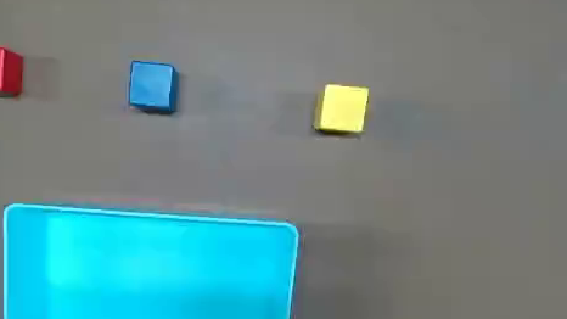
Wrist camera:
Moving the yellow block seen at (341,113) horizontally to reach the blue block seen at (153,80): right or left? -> Left
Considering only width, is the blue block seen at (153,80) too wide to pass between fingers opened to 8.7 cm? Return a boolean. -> False
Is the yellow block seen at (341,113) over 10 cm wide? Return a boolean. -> False
